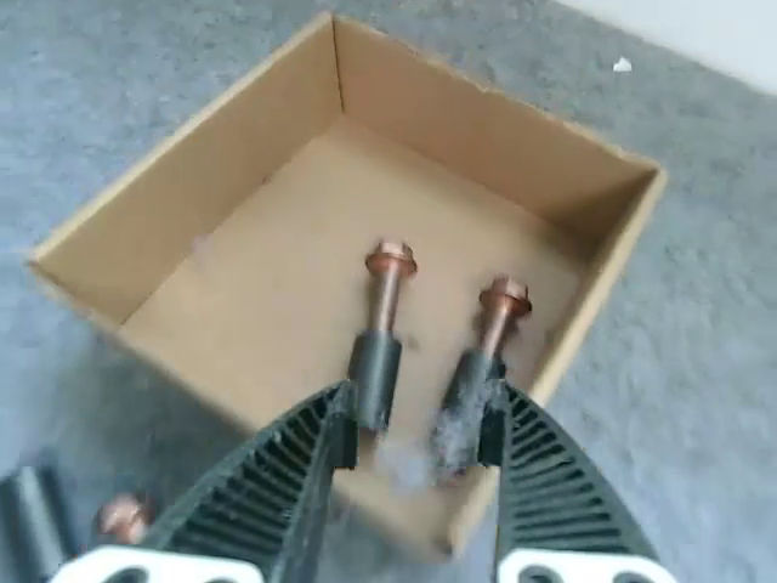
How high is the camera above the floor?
19.3 cm
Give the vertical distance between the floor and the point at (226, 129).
4.2 cm
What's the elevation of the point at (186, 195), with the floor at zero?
3.0 cm
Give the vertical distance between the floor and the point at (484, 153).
2.2 cm
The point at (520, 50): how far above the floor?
0.0 cm
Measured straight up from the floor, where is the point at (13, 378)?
0.0 cm
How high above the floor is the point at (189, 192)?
3.0 cm
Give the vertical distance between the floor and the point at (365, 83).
2.9 cm
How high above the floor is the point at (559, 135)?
4.7 cm
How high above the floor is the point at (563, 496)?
10.1 cm
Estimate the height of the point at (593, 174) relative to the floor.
3.7 cm
